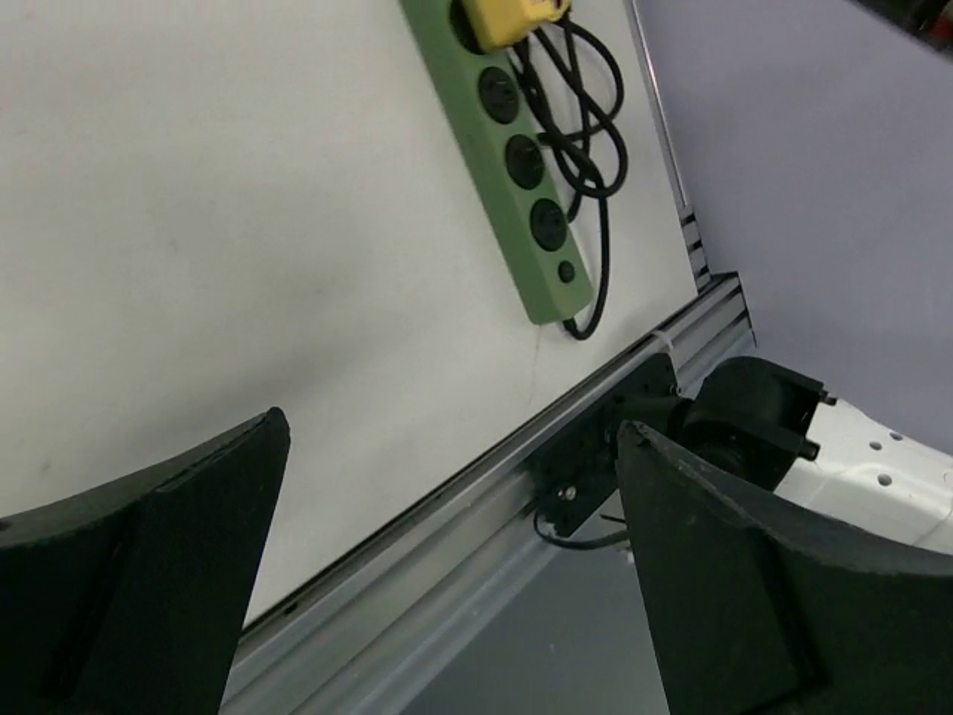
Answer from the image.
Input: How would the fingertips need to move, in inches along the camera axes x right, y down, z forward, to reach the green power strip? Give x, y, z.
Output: (0.2, -7.6, 8.4)
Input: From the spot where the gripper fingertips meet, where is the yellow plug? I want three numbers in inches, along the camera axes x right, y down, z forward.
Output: (0.9, -8.6, 7.7)
